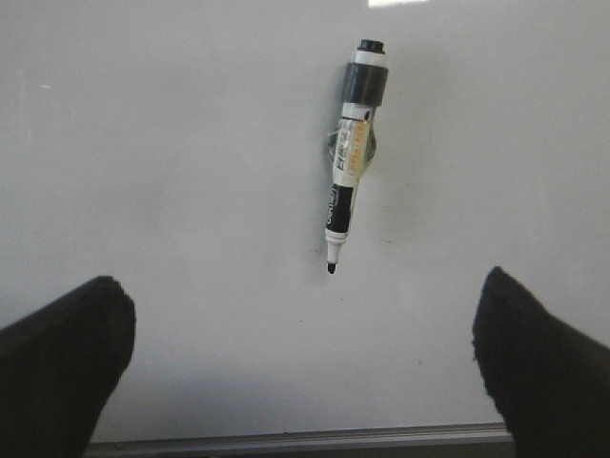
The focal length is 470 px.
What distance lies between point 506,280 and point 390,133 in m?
0.198

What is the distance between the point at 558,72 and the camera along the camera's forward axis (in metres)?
0.268

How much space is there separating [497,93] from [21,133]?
11.64 inches

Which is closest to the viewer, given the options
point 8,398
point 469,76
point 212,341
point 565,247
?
point 8,398

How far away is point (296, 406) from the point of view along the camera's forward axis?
36.5cm

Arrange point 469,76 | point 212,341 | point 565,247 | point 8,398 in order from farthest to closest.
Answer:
point 212,341, point 565,247, point 469,76, point 8,398

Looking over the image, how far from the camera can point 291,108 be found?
28.4cm

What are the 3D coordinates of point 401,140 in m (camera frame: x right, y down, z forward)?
(0.059, -0.041, 0.287)

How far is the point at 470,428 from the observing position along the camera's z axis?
0.363 m

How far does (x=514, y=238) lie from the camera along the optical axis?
30.2 centimetres

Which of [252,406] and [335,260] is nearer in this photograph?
[335,260]

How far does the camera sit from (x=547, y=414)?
77 mm

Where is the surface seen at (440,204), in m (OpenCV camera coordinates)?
(0.086, -0.002, 0.298)

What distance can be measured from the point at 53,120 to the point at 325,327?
226mm

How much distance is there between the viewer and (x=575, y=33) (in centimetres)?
26.1

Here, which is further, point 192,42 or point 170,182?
point 170,182

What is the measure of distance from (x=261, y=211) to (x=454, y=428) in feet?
0.750

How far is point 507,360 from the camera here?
89 millimetres

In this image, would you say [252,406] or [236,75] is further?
[252,406]

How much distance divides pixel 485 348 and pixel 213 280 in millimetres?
252

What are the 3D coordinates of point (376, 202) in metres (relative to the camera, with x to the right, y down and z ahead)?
(0.046, -0.003, 0.301)

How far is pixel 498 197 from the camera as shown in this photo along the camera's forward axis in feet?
0.965
